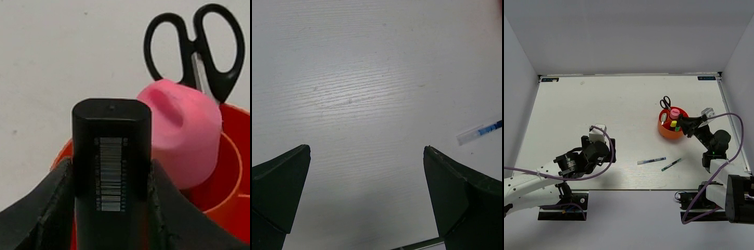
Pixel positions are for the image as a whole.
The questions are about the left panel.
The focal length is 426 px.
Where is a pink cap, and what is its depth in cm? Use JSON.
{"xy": [183, 132], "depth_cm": 17.6}
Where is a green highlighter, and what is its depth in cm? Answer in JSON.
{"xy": [110, 170], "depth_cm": 13.5}
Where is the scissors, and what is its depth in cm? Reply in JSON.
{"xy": [194, 45], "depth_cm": 26.6}
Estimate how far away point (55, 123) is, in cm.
40.1
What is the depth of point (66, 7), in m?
0.55
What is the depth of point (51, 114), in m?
0.41
